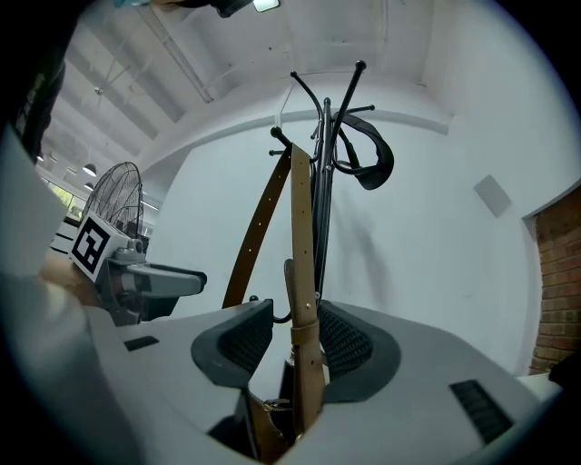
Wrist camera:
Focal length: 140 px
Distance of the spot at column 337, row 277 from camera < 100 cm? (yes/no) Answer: yes
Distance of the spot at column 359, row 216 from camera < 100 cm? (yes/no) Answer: yes
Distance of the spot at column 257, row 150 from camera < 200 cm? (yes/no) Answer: yes
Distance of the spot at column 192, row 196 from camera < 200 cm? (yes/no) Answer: yes
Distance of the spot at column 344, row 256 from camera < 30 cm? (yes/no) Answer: no
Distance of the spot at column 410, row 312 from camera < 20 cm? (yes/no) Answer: no
